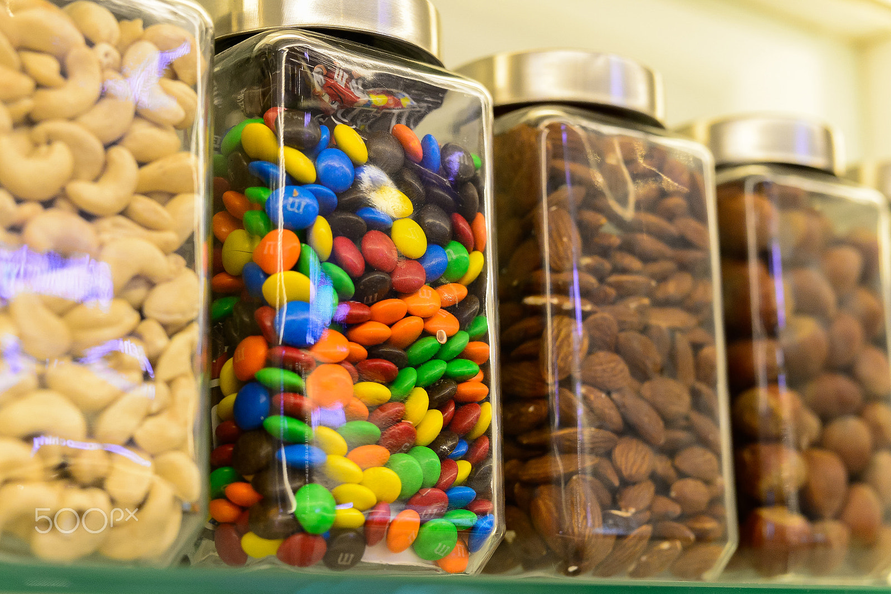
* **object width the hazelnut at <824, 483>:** 14 millimetres
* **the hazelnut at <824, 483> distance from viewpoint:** 443 millimetres
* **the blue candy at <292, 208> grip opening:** 14 millimetres
